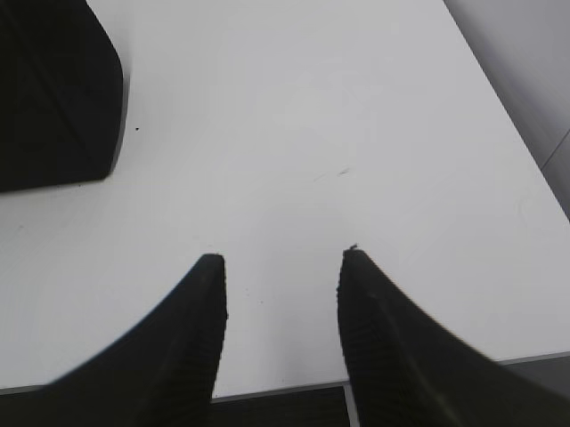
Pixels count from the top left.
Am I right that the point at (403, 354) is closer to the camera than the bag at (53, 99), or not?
yes

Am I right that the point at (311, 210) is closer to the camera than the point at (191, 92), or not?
yes

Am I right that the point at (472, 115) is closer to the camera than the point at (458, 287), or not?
no

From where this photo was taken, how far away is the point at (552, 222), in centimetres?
Estimated at 34.7 cm.

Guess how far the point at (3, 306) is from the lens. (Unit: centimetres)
Roughly 34.1 cm.

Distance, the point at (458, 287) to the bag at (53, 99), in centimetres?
Looks like 31.0 cm.

